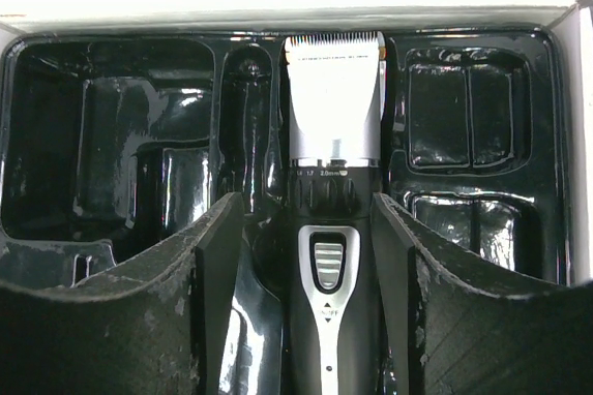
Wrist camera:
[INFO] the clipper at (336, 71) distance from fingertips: 0.063 meters
